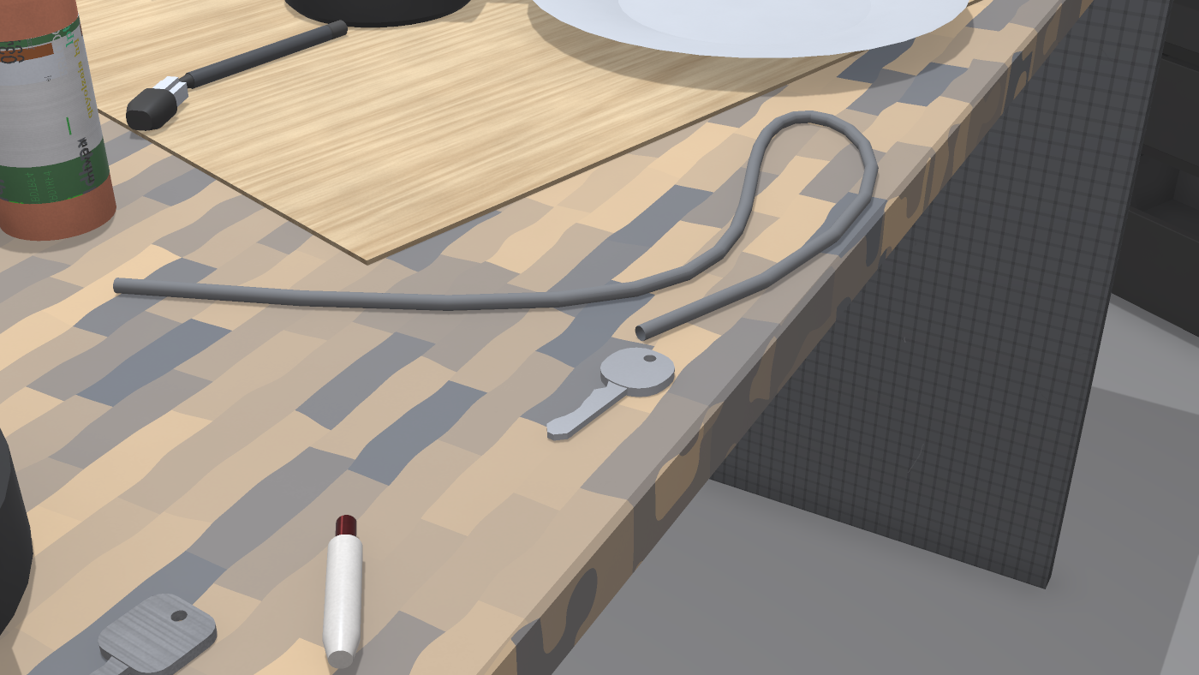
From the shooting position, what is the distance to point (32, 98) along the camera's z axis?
50.5 centimetres

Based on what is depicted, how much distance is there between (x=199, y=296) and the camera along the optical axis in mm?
495

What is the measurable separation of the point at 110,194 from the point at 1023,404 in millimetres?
894

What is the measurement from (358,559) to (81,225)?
22.8 cm

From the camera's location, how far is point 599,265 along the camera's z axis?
517 mm

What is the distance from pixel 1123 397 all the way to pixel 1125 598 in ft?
1.09

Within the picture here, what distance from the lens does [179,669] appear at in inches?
13.77

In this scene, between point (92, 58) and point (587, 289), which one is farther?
point (92, 58)

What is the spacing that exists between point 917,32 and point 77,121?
363 millimetres

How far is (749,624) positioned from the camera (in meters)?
1.29

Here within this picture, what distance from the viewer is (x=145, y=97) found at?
608mm

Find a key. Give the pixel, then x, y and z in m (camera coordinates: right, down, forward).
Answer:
[619,383], at (0.006, 0.014, 0.448)

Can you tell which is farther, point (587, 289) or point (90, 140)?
point (90, 140)

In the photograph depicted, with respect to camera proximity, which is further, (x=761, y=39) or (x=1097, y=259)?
(x=1097, y=259)

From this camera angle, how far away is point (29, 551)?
37.6cm

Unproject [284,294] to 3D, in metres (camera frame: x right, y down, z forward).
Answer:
(-0.105, -0.014, 0.490)

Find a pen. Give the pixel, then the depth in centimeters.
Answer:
(264, 55), 66.8 centimeters

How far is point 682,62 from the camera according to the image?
67.3 cm

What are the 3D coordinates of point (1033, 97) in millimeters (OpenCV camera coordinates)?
(330, -183, 1116)
